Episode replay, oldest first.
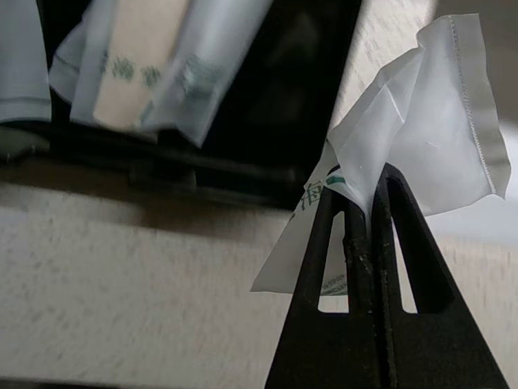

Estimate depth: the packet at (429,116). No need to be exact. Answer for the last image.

5 in.

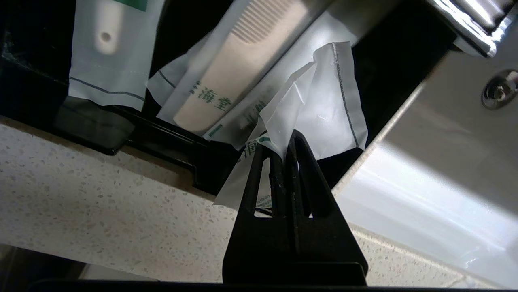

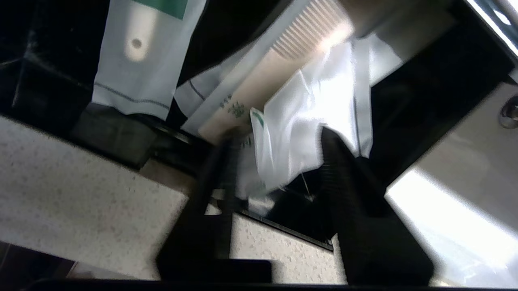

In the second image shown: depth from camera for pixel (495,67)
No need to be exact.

13 in.

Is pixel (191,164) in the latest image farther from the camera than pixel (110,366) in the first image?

No.

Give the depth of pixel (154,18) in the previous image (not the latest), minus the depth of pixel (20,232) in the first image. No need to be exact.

-5 in.

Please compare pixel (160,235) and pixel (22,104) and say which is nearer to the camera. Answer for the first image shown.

Pixel (22,104).

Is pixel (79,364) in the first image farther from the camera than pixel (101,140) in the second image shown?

Yes.

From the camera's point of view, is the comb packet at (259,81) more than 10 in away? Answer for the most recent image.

No.

